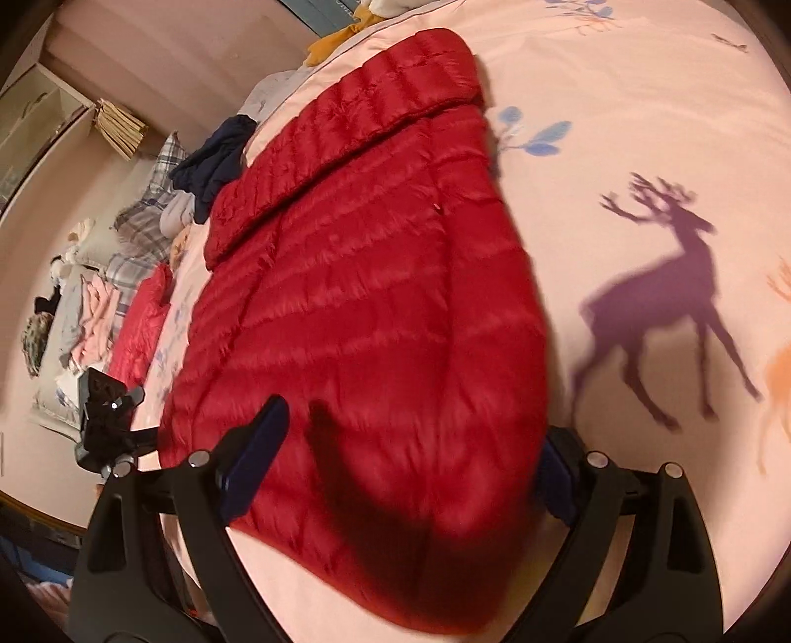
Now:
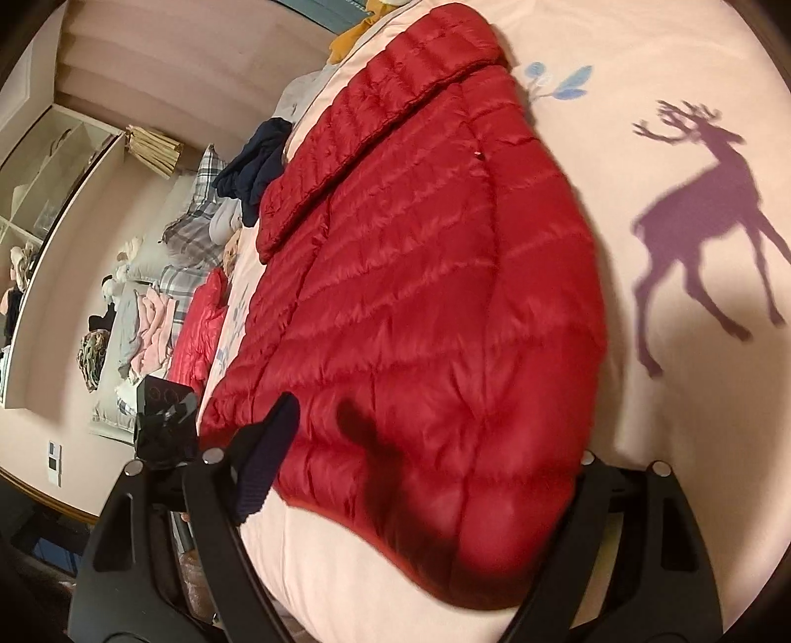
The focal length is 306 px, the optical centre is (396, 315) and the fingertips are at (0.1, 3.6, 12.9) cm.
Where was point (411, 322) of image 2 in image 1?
[360, 386]
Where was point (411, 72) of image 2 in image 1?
[383, 98]
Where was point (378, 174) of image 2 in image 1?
[332, 204]
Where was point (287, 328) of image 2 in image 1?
[228, 353]
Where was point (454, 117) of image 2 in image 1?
[417, 158]
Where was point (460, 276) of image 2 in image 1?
[410, 347]
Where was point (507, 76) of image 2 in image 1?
[480, 119]
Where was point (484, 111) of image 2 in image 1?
[449, 158]
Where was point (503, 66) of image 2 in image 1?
[478, 106]
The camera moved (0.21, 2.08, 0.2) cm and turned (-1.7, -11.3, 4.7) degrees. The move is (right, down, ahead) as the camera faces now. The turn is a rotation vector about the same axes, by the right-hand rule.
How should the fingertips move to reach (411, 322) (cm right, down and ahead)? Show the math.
Same point in image 1: (360, 386)
Lens distortion: small
With the camera's turn undone = (360, 386) rotated by (1.7, 11.3, -4.7) degrees = (426, 377)
Disparity in y = 377 − 322 = 55 px
Pixels from centre = 377 − 315 = 62 px
Depth = (focal length × move down − pixels from centre × move ahead) ÷ disparity = (306 × 2.08 − 62 × 0.2) ÷ 55 = (636.48 − 12.4) ÷ 55 = 624.08 ÷ 55 = 11.3 cm
Right of the camera = (x − centre x) × depth ÷ focal length = (411 − 396) × 11.3 ÷ 306 = 0.6 cm
Down from the camera = (y − centre y) × depth ÷ focal length = (322 − 315) × 11.3 ÷ 306 = 0.3 cm
From the fingertips = (right, down, depth) − fingertips = (0.6, 0.3, 11.3) − (0.1, 3.6, 12.9) = (0.5, -3.3, -1.6) cm
Between the fingers? no
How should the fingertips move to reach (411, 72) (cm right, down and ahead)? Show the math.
Same point in image 1: (383, 98)
Lens distortion: too large to triangulate
Depth ≈ 20.6 cm
Right of the camera ≈ 1.4 cm
Down from the camera ≈ -21.4 cm
From the fingertips = (right, down, depth) − fingertips = (1.4, -21.4, 20.6) − (0.1, 3.6, 12.9) = (1.3, -25.0, 7.7) cm
Between the fingers? no
